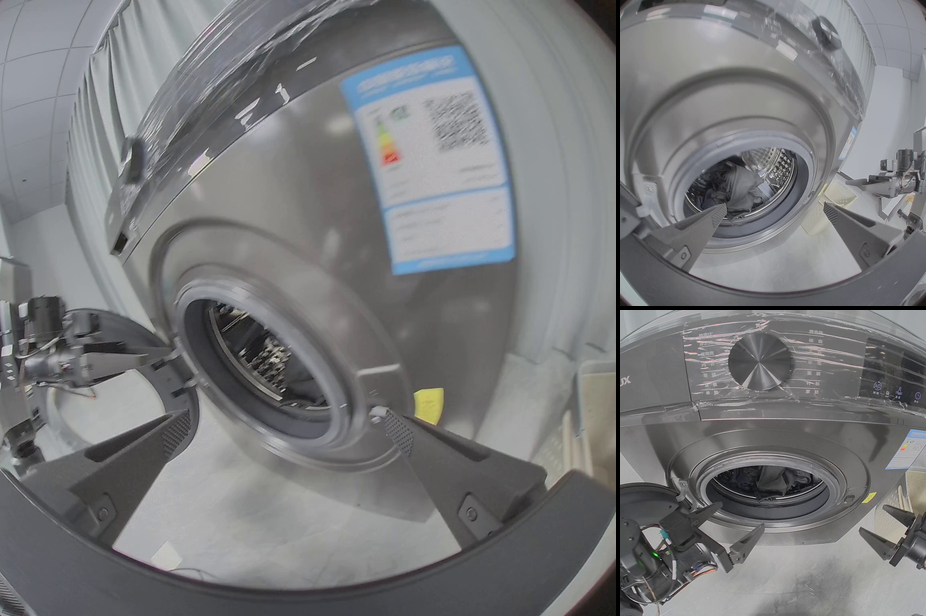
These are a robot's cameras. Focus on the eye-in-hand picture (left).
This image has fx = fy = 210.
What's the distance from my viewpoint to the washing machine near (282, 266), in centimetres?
15.7 cm
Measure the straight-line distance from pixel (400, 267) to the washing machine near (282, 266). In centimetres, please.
8.4 cm
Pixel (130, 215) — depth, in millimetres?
213 mm
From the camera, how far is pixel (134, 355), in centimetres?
22.7 cm
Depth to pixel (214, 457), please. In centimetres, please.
65.4 cm
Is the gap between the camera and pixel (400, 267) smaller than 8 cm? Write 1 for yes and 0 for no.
0
